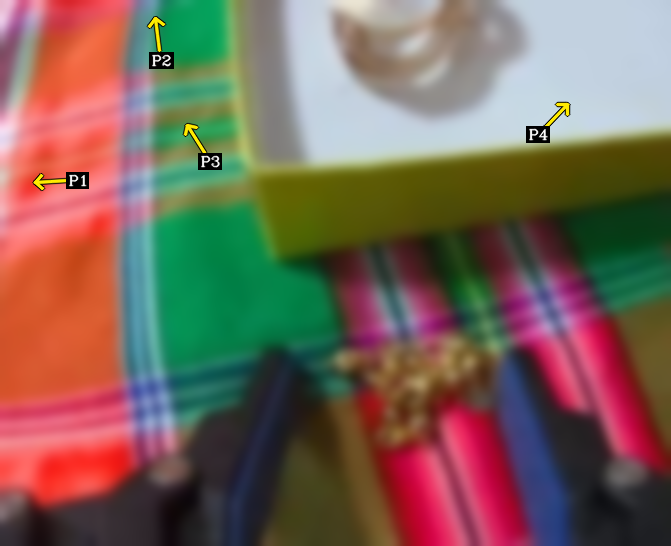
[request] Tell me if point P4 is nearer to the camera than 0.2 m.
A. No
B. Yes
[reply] B
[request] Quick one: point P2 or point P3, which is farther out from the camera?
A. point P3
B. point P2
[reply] B
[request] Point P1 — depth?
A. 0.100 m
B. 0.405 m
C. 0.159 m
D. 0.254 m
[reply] C
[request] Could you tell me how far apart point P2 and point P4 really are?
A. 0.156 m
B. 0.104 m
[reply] A
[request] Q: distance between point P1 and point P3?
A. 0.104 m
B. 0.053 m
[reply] B
